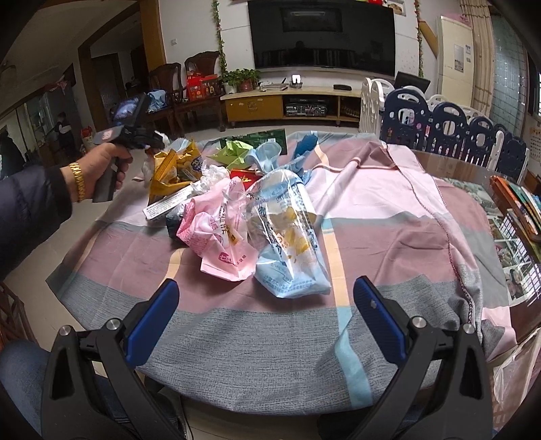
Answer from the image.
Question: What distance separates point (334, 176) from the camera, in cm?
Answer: 34.9 cm.

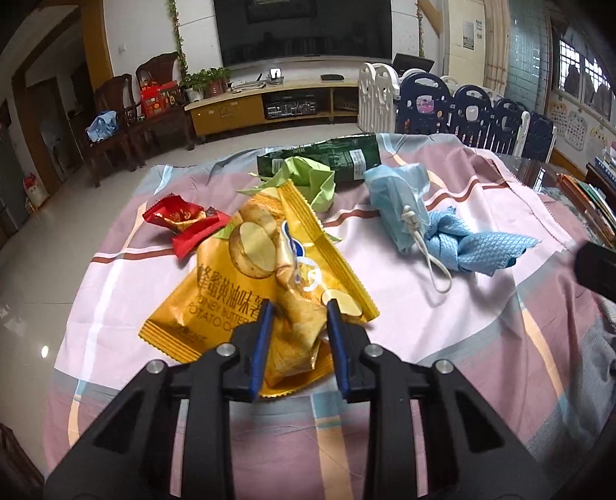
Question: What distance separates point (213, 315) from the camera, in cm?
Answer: 11.2 cm.

